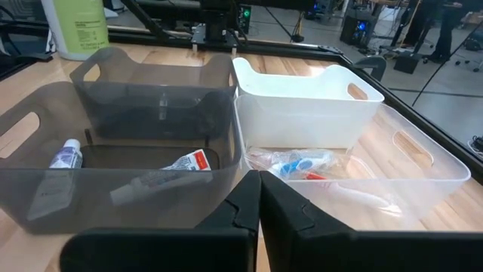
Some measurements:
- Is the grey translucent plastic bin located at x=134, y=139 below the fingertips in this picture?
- no
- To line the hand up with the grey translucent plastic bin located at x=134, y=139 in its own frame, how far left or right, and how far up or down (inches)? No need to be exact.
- left: 6 inches and down: 2 inches
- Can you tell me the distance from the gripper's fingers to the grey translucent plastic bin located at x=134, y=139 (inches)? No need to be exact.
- 10 inches
